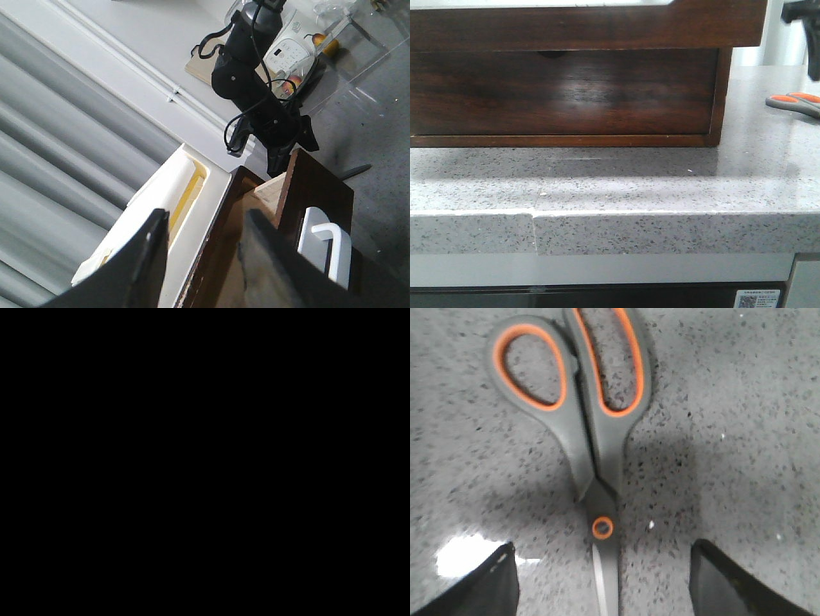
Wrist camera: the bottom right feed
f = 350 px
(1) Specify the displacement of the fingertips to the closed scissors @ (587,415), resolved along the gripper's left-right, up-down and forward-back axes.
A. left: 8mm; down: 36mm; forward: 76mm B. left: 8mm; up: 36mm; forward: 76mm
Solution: B.
